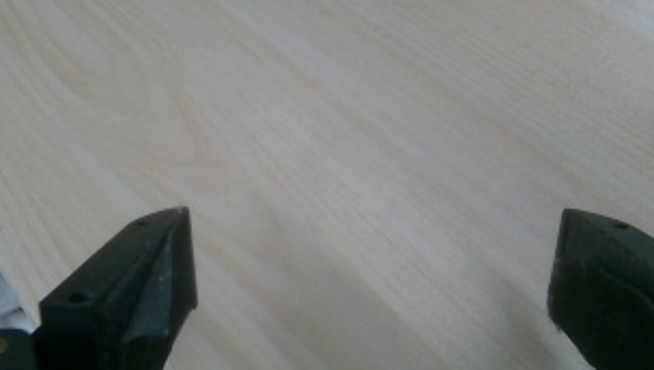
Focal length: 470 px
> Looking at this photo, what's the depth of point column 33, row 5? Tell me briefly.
It's 19.0 centimeters away.
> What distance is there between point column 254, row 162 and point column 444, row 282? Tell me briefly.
Around 6.7 centimeters, point to point.
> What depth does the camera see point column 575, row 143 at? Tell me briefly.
It's about 13.6 centimeters away.
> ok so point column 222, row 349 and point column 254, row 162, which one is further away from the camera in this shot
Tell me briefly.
Point column 254, row 162 is deeper.
